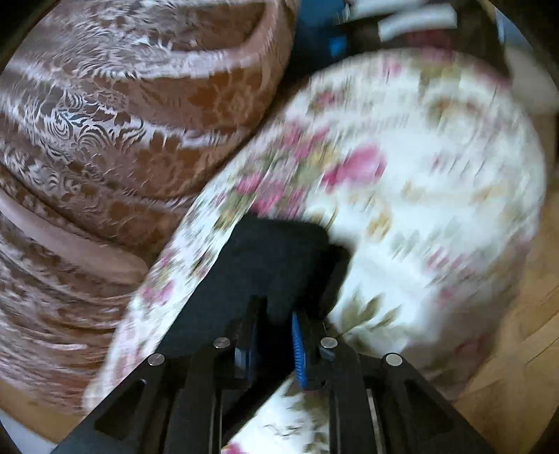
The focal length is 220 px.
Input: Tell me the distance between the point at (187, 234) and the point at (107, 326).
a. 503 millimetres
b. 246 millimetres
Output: a
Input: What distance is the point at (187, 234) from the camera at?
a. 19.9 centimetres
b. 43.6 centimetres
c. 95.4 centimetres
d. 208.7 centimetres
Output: b
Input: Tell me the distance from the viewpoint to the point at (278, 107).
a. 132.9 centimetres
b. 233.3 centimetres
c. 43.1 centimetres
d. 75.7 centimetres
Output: c
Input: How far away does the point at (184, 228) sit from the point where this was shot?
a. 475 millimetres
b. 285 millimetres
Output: a
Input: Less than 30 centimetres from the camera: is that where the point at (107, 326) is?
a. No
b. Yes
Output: a
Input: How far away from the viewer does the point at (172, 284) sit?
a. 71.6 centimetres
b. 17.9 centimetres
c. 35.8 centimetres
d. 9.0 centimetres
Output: c
